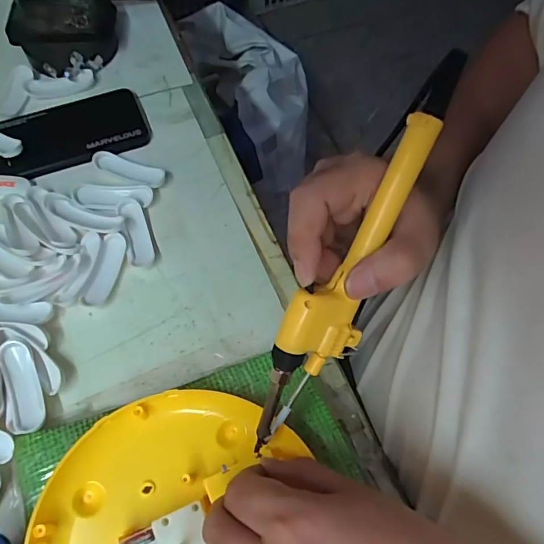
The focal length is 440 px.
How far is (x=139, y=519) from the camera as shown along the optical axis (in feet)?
0.87

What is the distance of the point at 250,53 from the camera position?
2.891 feet

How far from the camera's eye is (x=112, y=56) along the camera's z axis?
1.648 ft

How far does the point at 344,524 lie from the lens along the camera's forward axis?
187mm

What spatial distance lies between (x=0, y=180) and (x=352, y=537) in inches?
16.35

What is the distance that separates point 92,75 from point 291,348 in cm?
40.5

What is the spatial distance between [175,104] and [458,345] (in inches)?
14.70

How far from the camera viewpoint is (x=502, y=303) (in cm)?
22.9

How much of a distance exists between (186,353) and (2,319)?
0.15 meters

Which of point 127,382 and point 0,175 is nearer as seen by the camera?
point 127,382

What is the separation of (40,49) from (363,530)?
1.749 ft

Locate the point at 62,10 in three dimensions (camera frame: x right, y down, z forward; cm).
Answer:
(-22.3, -27.3, 48.7)

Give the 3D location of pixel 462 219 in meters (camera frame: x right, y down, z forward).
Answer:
(0.112, -0.030, 0.268)

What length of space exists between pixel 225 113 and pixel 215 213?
409 millimetres

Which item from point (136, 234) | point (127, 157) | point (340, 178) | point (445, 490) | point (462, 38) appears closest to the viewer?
point (340, 178)

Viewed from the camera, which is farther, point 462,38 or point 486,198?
point 462,38

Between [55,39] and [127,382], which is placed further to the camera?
[55,39]

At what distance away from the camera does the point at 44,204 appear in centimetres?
39.4

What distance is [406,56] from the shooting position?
5.310 feet

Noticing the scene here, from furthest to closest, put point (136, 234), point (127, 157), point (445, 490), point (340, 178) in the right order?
point (127, 157) → point (136, 234) → point (445, 490) → point (340, 178)

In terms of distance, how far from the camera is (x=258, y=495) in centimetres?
20.5

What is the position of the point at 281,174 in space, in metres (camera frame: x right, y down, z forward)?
(0.018, -0.192, 0.909)

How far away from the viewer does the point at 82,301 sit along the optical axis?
35.6 cm
